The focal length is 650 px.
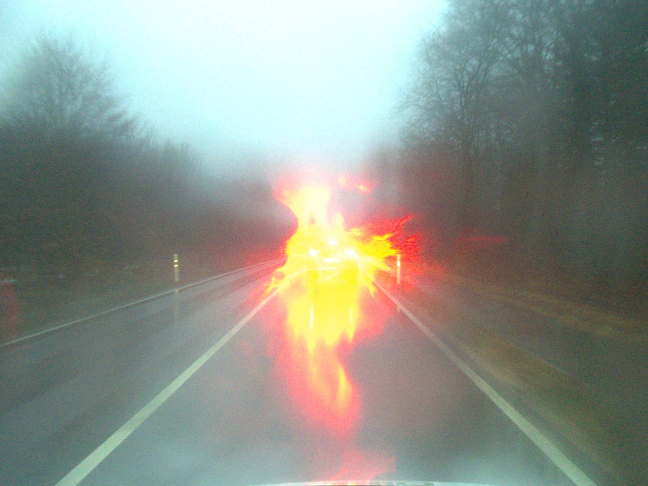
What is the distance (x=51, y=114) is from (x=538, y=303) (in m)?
23.1

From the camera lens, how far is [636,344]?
1092 cm

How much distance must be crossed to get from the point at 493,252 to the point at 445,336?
96.1ft

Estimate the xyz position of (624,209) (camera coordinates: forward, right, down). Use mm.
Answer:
(21753, 10157, -1083)

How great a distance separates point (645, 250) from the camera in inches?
833

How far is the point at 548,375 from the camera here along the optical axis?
7.82m

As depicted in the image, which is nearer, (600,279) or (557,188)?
(600,279)

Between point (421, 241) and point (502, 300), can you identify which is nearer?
point (502, 300)

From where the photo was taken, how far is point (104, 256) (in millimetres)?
33165

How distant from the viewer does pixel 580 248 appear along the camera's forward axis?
24.9m

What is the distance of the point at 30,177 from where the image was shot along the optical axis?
32.3 m

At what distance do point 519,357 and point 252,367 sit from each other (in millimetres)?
3546

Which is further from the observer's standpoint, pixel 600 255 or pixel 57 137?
pixel 57 137

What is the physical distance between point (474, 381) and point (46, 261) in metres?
32.9

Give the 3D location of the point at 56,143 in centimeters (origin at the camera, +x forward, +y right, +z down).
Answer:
(3211, -1293, -458)

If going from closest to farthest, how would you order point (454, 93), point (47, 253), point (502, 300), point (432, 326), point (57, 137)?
point (432, 326) → point (502, 300) → point (454, 93) → point (57, 137) → point (47, 253)

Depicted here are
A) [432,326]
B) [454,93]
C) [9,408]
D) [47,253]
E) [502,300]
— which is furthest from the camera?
[47,253]

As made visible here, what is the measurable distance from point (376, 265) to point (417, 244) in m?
3.34

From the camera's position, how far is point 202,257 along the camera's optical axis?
2477 cm

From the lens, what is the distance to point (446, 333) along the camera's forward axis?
33.1 ft

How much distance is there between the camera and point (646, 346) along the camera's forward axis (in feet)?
35.0

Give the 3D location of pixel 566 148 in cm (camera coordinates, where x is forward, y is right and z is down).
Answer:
(2547, 959, -357)

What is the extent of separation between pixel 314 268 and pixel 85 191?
14991 mm
